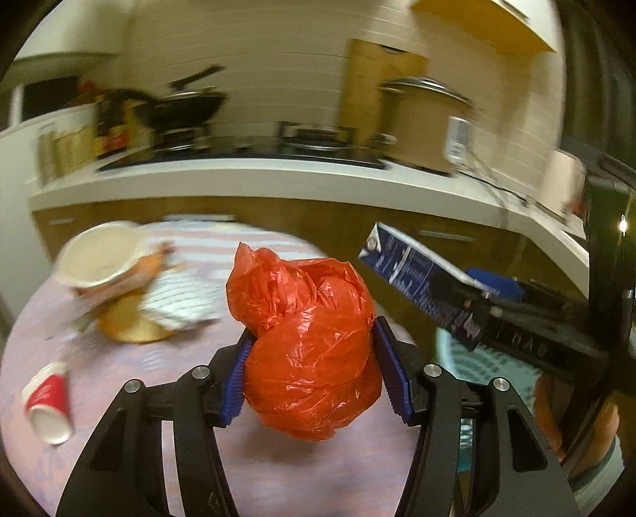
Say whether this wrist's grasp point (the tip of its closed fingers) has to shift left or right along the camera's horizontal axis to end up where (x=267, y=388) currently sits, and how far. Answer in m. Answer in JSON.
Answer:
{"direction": "left", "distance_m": 0.019}

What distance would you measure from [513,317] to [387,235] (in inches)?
4.02

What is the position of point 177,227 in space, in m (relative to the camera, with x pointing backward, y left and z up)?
(-0.388, 0.254, 0.067)

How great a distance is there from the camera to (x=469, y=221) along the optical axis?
0.426 m

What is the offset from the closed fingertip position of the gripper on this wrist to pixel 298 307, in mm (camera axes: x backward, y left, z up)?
(30, 8, 17)

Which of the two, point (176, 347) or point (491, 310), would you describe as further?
point (176, 347)

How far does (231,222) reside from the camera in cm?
42.7

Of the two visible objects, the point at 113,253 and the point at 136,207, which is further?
the point at 136,207

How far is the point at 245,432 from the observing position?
15.8 centimetres

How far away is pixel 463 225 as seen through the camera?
44.3 cm

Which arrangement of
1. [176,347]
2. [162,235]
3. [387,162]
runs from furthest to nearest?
1. [387,162]
2. [162,235]
3. [176,347]

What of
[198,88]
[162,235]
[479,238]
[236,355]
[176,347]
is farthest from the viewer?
[198,88]

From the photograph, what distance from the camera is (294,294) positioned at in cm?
10.3

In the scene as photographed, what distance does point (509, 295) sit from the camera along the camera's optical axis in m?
0.155

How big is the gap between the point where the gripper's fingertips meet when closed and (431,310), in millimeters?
90

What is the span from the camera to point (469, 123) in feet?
1.503

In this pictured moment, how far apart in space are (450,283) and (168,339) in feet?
0.872

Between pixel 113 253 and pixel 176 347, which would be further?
pixel 176 347

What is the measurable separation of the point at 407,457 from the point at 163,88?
4.067ft

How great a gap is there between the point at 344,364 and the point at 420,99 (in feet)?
1.967

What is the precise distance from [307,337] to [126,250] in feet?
0.655

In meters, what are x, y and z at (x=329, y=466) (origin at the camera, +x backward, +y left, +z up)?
(-0.142, -0.009, -0.157)

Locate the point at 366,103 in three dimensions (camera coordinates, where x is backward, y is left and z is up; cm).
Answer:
(-73.9, -17.5, 58.0)

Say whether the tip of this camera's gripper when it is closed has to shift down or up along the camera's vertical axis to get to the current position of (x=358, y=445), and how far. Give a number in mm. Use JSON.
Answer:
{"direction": "down", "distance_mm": 114}

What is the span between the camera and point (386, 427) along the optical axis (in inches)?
6.82

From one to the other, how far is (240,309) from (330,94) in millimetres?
932

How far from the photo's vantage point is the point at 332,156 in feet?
1.592
